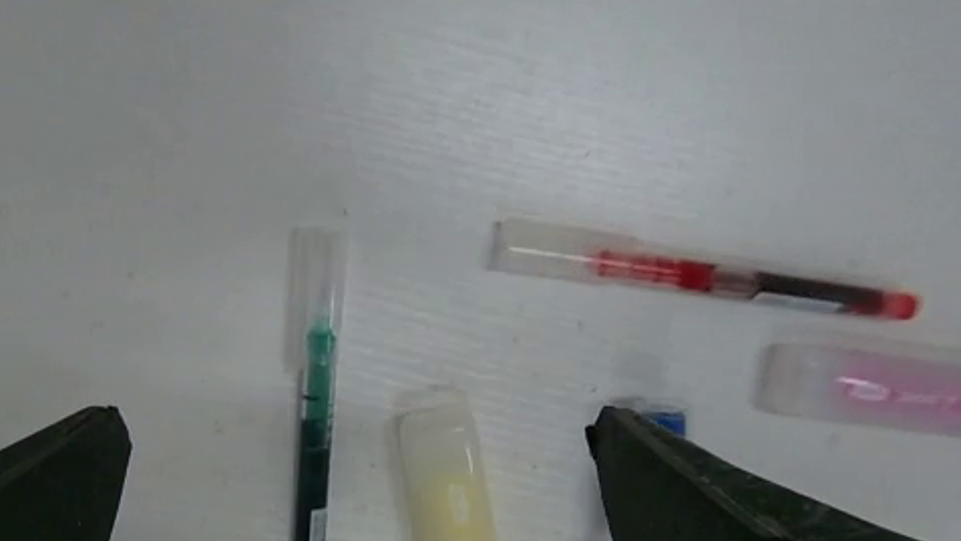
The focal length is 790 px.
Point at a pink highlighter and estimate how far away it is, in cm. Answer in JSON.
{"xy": [927, 389], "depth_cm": 25.5}
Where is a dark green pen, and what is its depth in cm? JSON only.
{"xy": [318, 248], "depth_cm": 22.9}
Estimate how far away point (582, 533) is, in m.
0.254
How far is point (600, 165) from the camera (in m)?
0.237
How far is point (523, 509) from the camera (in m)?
0.250
